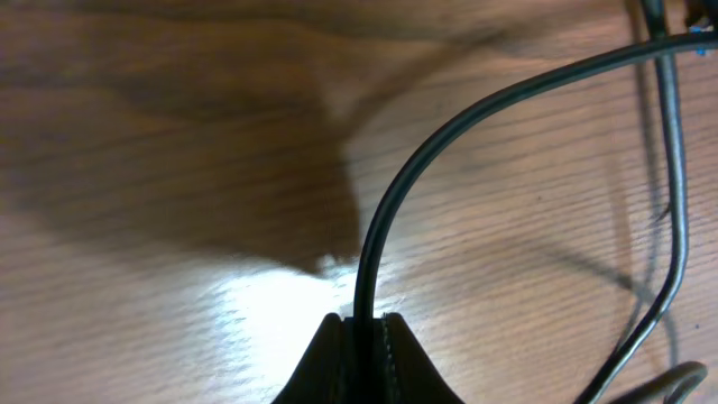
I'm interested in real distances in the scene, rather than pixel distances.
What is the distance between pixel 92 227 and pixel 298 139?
54 mm

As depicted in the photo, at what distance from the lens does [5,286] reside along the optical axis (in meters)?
0.087

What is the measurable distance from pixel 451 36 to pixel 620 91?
60 millimetres

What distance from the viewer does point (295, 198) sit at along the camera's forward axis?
9.7 cm

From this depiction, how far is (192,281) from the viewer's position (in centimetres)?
9.8

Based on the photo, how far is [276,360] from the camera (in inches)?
4.50

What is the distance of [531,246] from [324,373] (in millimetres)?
89

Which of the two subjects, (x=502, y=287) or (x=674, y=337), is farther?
(x=674, y=337)

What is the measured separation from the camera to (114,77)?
0.078m

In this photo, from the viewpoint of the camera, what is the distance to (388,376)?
0.205ft

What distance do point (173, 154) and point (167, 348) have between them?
0.187 feet

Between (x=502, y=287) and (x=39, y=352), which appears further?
(x=502, y=287)

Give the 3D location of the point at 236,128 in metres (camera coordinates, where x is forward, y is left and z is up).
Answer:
(0.088, 0.030, 0.018)

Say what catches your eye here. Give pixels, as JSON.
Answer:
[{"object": "black cable", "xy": [386, 208]}]

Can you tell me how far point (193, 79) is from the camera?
0.082m

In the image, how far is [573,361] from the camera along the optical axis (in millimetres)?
152

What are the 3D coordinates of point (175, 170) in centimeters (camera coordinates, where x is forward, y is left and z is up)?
(8.8, 4.5, 0.8)
